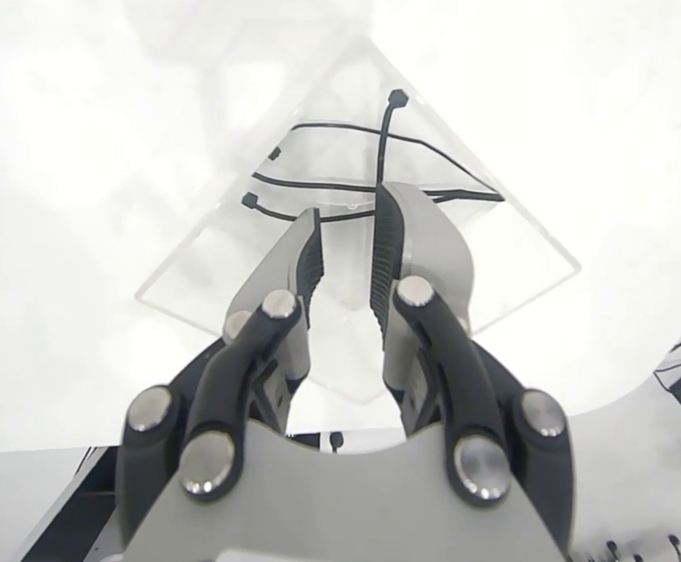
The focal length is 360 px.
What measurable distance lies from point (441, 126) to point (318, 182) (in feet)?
0.158

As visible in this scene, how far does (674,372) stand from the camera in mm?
1516

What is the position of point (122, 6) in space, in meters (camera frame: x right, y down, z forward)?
(-0.061, -0.076, 0.088)

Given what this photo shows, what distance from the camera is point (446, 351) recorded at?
7.8 cm

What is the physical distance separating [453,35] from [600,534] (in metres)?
3.649

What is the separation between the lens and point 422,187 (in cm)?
13.3

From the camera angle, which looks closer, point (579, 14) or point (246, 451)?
point (246, 451)

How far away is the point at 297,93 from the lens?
0.348 feet

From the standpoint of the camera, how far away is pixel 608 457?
2008mm

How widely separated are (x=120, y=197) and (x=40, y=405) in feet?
0.513

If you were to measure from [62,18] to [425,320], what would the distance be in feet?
0.416

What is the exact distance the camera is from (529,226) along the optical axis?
0.149m

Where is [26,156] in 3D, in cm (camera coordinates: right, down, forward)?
(-10.6, -4.3, 11.7)

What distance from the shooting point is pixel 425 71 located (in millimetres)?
103

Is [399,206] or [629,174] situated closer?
[399,206]

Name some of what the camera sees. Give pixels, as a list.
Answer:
- thin black plastic zip ties [384,150]
- clear square plastic sheet [494,255]

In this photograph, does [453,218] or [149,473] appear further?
[453,218]

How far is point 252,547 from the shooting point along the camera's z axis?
58 millimetres
